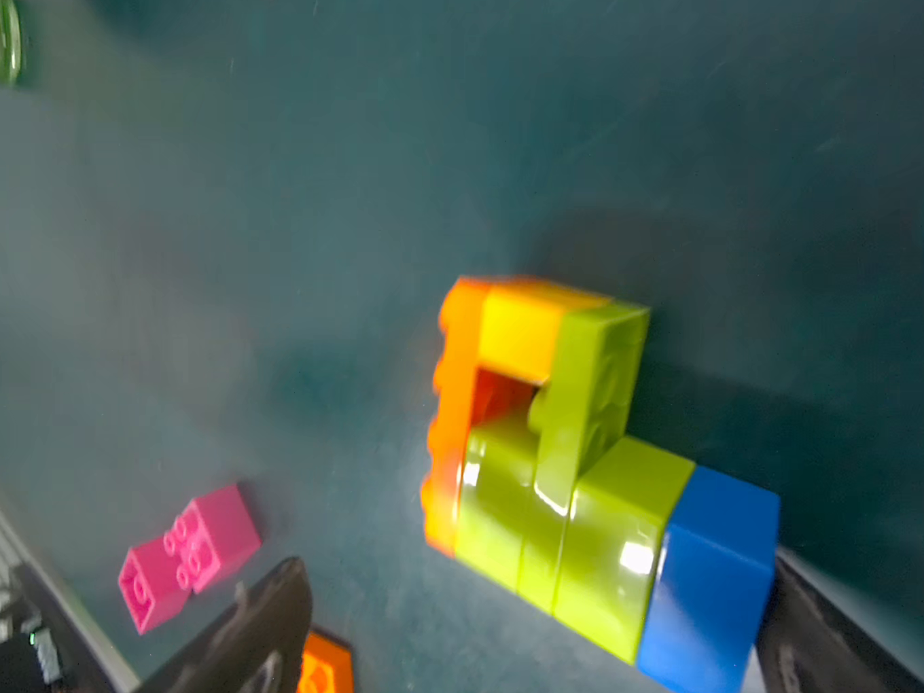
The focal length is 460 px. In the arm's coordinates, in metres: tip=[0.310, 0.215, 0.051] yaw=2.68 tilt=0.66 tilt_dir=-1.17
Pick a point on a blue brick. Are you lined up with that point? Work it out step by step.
Blue brick: at (711, 590)
Going straight down, the gripper lands at: (535, 573)
Gap right in the image ≈ 0.035 m
Gap up in the image ≈ 0.008 m (as if seen from straight overhead; perspective puts the point's pixel below the landing spot)
Image right, in the arm's axes = (cos(yaw), sin(yaw)) = (cos(2.68), sin(2.68)) = (-0.895, 0.445)
Image up, in the arm's axes = (-sin(yaw), cos(yaw)) = (-0.445, -0.895)
Move = gap right × image right + gap up × image up = 0.035 × (-0.895, 0.445) + 0.008 × (-0.445, -0.895) = (-0.035, 0.008) m
Goal = tip + move = (0.310, 0.215) + (-0.035, 0.008) = (0.275, 0.223) m
Distance to move = √((-0.035)² + 0.008²) = 0.036 m
Lined up (within 0.02 m)? 0.036 ≥ 0.02, so no
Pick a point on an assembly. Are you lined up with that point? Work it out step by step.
Assembly: at (583, 483)
Going straight down, the gripper lands at: (535, 573)
Gap right in the image ≈ 0.011 m
Gap up in the image ≈ 0.021 m
Image right, in the arm's axes = (cos(yaw), sin(yaw)) = (cos(2.68), sin(2.68)) = (-0.895, 0.445)
Image up, in the arm's axes = (-sin(yaw), cos(yaw)) = (-0.445, -0.895)
Move = gap right × image right + gap up × image up = 0.011 × (-0.895, 0.445) + 0.021 × (-0.445, -0.895) = (-0.019, -0.014) m
Goal = tip + move = (0.310, 0.215) + (-0.019, -0.014) = (0.291, 0.201) m
Distance to move = √((-0.019)² + (-0.014)²) = 0.024 m
Lined up (within 0.02 m)? 0.024 ≥ 0.02, so no
